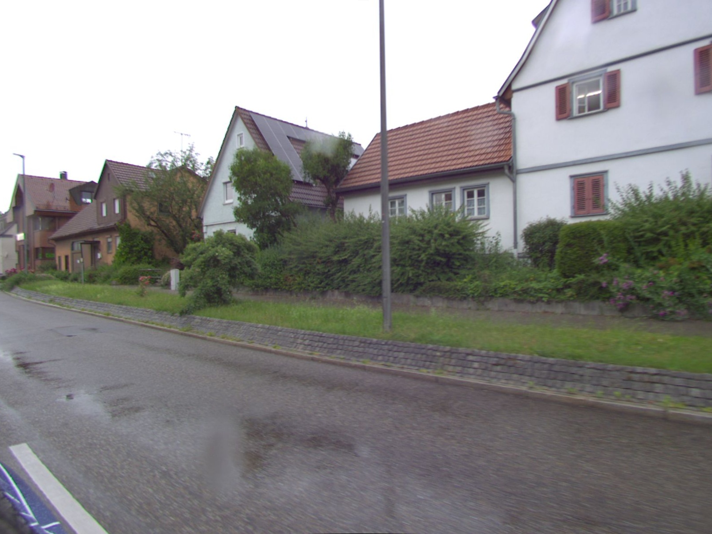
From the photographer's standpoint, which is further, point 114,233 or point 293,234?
point 114,233

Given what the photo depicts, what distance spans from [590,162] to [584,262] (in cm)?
402

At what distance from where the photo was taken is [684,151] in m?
10.3

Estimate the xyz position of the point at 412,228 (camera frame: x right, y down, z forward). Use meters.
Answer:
(1.57, -1.03, 12.30)

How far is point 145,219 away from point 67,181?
30.5 meters

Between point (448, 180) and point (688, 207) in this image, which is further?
point (448, 180)

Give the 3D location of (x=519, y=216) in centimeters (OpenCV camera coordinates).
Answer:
(482, -143, 1294)

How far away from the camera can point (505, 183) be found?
13255 mm

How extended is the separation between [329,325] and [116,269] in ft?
89.6

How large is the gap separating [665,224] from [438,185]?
7.11 m

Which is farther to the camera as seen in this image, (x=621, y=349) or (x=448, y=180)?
(x=448, y=180)

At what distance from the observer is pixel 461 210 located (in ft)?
40.0

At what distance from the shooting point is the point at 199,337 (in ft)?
31.7

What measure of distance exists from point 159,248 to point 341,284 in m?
24.3

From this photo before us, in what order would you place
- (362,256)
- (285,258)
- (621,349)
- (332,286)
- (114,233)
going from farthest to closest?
(114,233) > (285,258) > (332,286) > (362,256) > (621,349)

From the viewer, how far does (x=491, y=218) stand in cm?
1352

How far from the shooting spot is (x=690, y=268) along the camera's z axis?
26.1 feet

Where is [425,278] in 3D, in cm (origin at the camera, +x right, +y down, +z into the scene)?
(183, 30, 1162)

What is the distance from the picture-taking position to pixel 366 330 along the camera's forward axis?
7.54 m

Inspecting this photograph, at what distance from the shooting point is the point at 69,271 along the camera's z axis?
3897 centimetres

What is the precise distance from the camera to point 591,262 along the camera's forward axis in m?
8.97

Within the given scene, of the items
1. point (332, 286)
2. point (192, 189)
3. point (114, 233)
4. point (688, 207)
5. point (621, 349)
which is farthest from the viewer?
point (114, 233)

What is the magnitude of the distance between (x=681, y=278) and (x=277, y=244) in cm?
1318
